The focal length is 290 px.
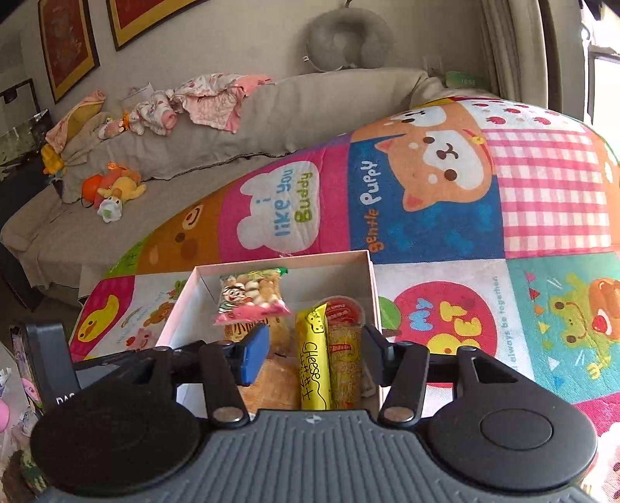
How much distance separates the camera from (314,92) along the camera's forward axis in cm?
86.4

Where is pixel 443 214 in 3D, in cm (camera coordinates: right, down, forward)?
(15.9, -5.8, 32.7)

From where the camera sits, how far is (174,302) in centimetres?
39.5

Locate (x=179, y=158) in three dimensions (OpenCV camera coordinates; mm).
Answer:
(-587, -452, 1120)

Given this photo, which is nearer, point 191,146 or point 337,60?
point 337,60

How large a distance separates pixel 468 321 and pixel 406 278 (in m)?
0.09

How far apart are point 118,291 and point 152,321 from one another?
19.7 cm

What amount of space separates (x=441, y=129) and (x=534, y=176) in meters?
0.15

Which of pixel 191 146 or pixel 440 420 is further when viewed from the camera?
pixel 191 146

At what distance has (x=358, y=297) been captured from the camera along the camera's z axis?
308mm

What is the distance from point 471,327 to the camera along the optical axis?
0.26m

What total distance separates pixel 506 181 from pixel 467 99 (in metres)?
0.29

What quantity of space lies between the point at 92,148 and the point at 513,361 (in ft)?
6.35

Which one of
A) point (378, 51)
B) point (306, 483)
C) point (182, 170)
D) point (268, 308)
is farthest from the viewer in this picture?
point (182, 170)

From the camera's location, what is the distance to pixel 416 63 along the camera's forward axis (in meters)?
0.86

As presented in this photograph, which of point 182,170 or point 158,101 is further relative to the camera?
point 182,170

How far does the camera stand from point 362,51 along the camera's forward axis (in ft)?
2.65

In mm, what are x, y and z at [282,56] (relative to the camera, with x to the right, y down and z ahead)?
(-123, -832, 959)

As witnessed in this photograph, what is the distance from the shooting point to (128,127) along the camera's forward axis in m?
1.19

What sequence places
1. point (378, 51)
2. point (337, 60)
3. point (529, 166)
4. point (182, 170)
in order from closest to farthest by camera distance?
point (529, 166), point (378, 51), point (337, 60), point (182, 170)

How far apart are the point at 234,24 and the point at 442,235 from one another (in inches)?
48.93

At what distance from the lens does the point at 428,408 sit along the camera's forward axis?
20.9 cm

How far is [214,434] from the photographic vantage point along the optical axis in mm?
49
